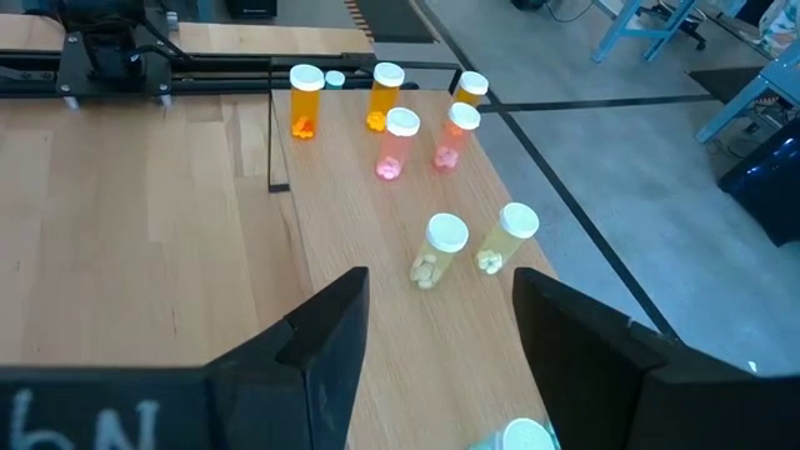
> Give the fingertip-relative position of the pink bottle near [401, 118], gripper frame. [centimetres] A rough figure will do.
Looks like 1 centimeter to the left, 2 centimeters up and 23 centimeters forward.
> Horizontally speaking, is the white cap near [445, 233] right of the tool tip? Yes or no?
yes
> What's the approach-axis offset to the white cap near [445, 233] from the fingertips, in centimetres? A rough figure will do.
14 centimeters in the pointing direction.
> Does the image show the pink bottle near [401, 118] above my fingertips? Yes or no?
Yes.
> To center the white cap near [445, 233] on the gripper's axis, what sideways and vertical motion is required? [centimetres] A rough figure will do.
The in-plane displacement from the gripper axis to the white cap near [445, 233] amounts to 2 centimeters right and 4 centimeters down.
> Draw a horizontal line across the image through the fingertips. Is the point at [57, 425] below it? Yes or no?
Yes.
